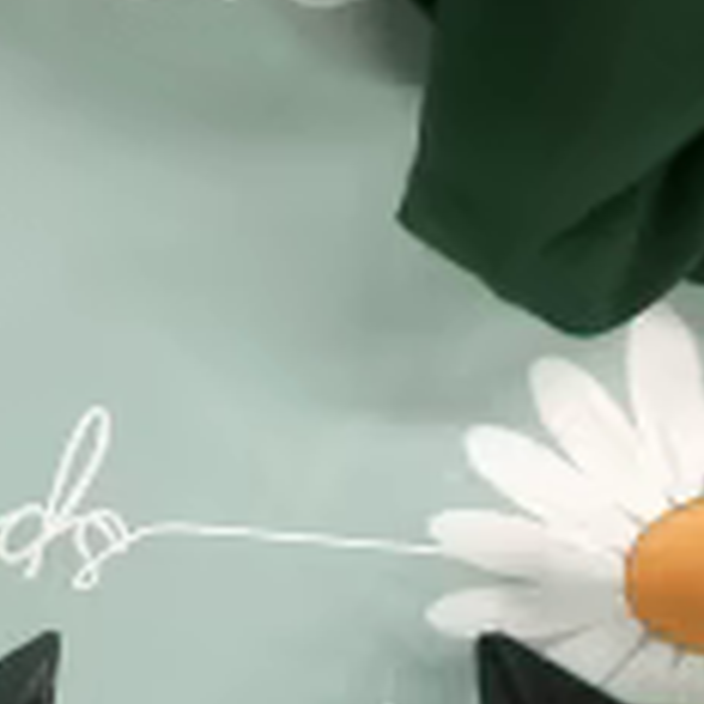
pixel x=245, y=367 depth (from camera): 298 mm
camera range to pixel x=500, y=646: 189 mm
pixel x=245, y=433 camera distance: 304 mm
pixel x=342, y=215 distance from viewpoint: 283 mm
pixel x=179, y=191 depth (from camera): 285 mm
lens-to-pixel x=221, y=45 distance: 274 mm
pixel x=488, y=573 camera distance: 316 mm
